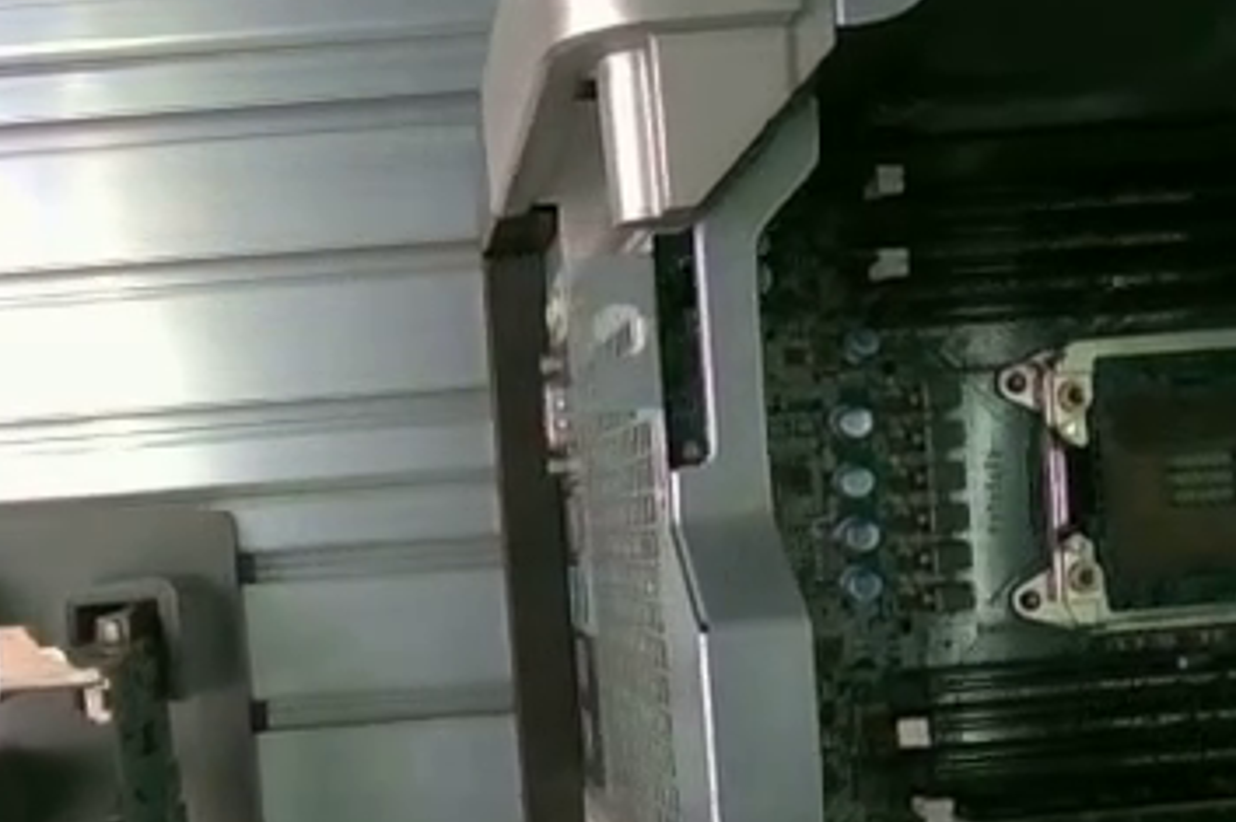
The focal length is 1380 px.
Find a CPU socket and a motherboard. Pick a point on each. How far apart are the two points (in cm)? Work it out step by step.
CPU socket: pixel (1206, 487), depth ≈ 35.1 cm
Motherboard: pixel (1157, 424), depth ≈ 35.0 cm
Gap across the image ≈ 2.1 cm
Depth gap = 35.1 − 35.0 = 0.1 cm
Total distance = √(gap across the image² + depth gap²) = √(2.1² + 0.1²) = 2.1 cm
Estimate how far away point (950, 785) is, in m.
0.347
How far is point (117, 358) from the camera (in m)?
0.367
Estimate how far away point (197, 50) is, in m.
0.363
